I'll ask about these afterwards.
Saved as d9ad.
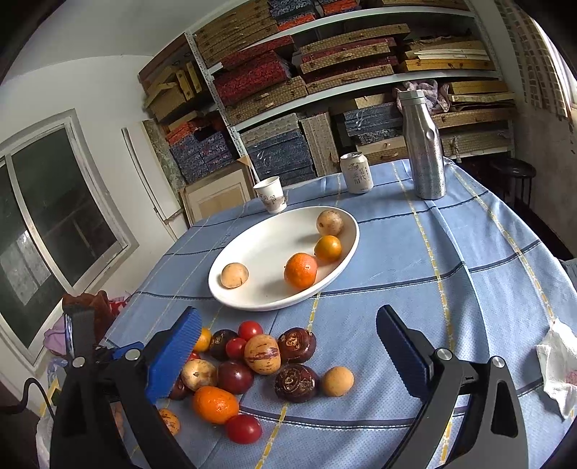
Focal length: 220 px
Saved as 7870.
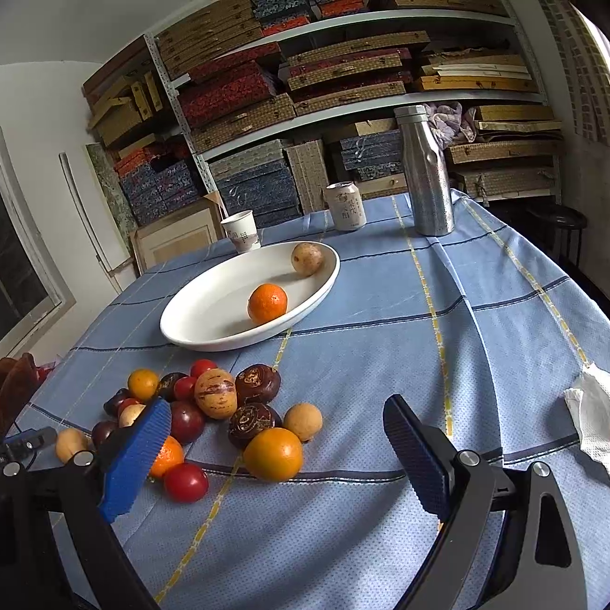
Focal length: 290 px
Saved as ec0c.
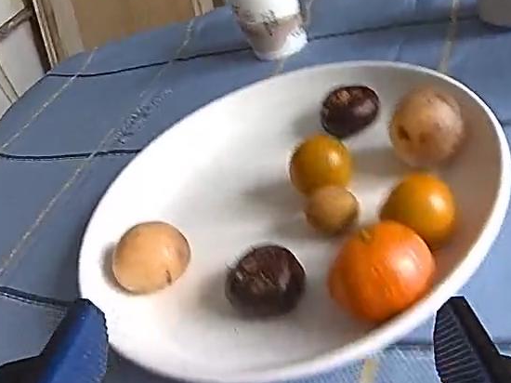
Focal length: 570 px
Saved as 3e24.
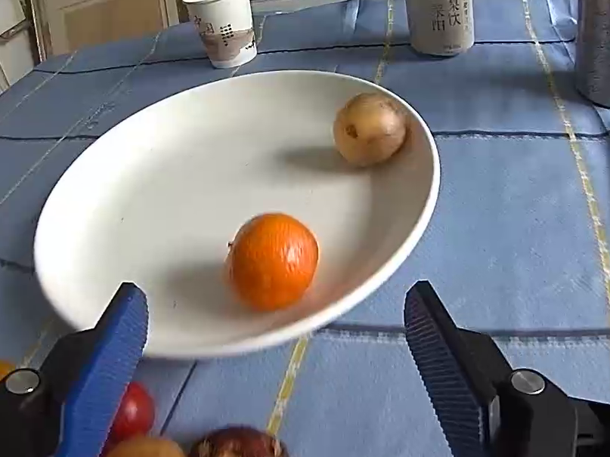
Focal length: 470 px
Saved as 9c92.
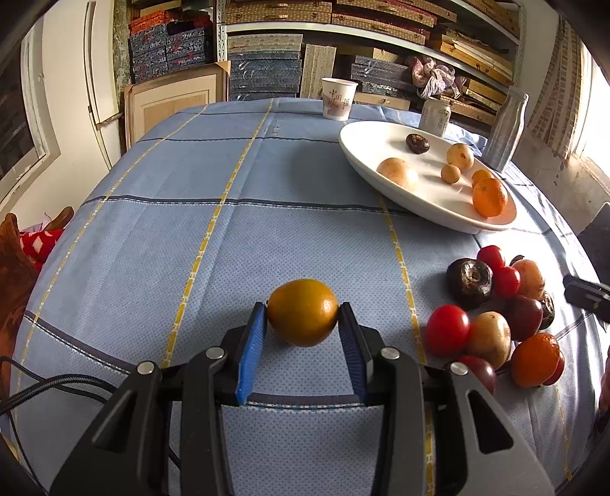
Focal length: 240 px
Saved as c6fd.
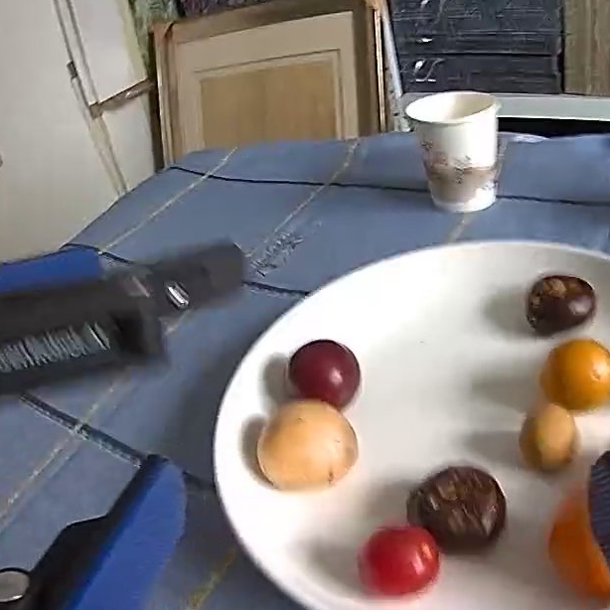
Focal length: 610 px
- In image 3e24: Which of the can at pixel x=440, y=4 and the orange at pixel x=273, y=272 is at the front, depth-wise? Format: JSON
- {"value": "orange"}
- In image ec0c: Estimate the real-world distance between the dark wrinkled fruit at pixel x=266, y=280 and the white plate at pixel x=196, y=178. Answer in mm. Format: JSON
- {"value_mm": 144}
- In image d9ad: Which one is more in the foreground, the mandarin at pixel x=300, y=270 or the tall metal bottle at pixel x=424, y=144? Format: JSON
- {"value": "mandarin"}
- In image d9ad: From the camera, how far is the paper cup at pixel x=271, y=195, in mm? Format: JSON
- {"value_mm": 555}
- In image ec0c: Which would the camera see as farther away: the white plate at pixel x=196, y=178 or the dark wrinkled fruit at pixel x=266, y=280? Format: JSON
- {"value": "white plate"}
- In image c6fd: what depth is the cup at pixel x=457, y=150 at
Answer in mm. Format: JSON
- {"value_mm": 459}
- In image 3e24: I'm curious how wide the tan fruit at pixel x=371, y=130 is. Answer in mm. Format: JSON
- {"value_mm": 51}
